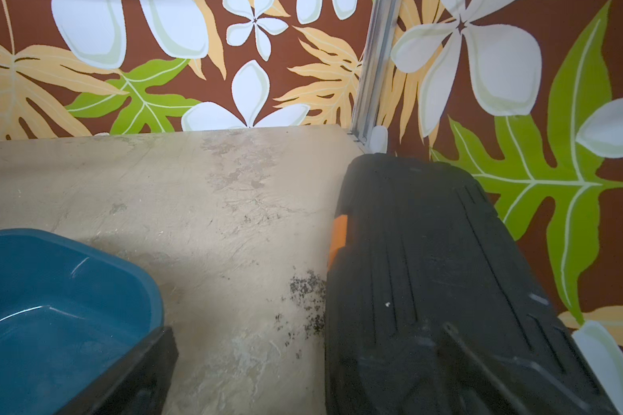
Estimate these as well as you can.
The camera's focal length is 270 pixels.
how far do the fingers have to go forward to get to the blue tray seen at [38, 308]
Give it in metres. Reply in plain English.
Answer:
The approach depth from the fingertips to the blue tray seen at [38, 308] is about 0.078 metres.
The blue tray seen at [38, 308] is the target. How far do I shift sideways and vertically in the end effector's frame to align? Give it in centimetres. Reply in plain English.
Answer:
To line the gripper up with the blue tray seen at [38, 308] in its own frame, it should move 20.1 centimetres to the left and 7.7 centimetres down.
